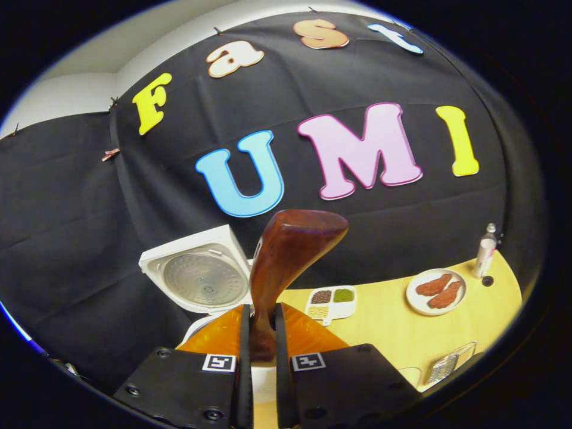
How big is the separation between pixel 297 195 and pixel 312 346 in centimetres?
61.8

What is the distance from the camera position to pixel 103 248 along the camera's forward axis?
681 millimetres

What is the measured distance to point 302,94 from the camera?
53.9cm

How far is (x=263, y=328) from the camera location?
4.27 inches

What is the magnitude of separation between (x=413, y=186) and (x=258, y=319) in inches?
26.10

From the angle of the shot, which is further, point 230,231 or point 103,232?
point 103,232

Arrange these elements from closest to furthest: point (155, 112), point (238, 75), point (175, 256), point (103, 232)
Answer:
point (175, 256)
point (238, 75)
point (155, 112)
point (103, 232)

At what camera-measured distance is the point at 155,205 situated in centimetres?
75.0

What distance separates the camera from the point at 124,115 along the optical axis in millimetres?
618

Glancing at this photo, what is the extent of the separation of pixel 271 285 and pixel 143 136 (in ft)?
3.327

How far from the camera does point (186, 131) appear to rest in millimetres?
650

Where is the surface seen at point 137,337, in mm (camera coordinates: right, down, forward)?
(-746, 746, 558)

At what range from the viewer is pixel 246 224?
0.751 m

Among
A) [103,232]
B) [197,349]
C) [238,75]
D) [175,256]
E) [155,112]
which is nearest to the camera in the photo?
[197,349]

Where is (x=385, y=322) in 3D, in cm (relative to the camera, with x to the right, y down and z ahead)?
(29.0, 33.2, 39.5)

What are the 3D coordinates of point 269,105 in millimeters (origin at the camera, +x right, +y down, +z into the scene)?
(-44, -439, 578)

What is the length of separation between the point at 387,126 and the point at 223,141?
598 millimetres

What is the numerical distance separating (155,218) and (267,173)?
603mm

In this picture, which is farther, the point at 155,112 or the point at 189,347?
the point at 155,112

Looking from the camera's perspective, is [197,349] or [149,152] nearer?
[197,349]

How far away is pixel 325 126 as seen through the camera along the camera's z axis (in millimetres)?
565

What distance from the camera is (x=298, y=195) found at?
67.3 centimetres

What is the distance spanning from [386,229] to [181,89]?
107.5 centimetres
